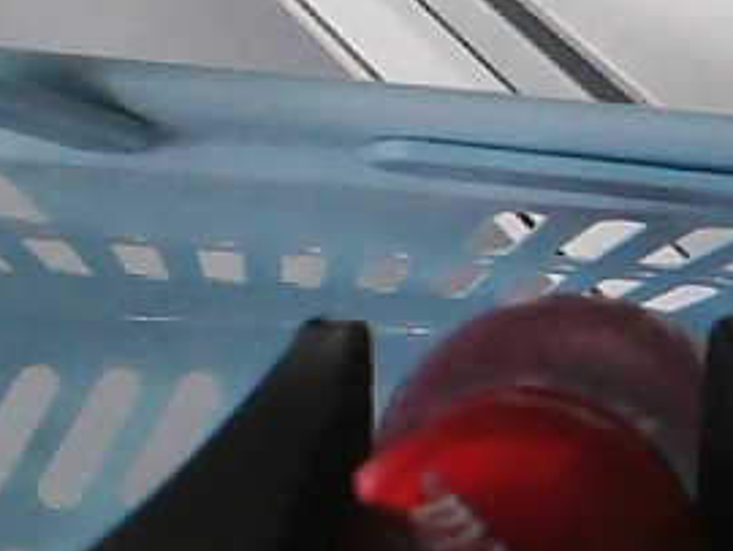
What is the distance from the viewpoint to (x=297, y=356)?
0.111 m

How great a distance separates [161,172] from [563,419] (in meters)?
0.106

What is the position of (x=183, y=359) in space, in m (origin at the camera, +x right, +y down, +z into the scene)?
(-0.042, 0.019, 0.332)

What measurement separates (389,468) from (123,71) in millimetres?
91

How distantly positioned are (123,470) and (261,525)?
239 mm

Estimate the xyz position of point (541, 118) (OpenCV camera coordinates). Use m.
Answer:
(0.023, -0.021, 0.177)

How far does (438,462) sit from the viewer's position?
0.103 m

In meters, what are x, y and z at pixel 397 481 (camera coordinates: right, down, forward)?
(0.003, 0.015, 0.103)

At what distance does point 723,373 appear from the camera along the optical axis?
0.363ft

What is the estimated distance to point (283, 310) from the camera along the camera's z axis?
305mm

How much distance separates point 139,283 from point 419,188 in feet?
0.389

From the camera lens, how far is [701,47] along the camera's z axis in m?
0.312

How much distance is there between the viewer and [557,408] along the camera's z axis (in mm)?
107

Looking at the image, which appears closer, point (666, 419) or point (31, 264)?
point (666, 419)

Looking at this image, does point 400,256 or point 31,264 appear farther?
point 31,264

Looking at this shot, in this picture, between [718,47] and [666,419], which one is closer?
[666,419]

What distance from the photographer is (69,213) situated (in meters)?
0.236

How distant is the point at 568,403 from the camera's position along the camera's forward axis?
0.109 meters

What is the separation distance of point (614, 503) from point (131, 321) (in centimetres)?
23.8

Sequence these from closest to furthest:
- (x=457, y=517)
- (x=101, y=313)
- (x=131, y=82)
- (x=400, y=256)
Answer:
(x=457, y=517), (x=131, y=82), (x=400, y=256), (x=101, y=313)

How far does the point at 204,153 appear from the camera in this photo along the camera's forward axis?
0.624ft

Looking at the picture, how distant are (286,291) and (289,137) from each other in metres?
0.110

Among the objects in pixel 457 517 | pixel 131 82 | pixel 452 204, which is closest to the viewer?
pixel 457 517
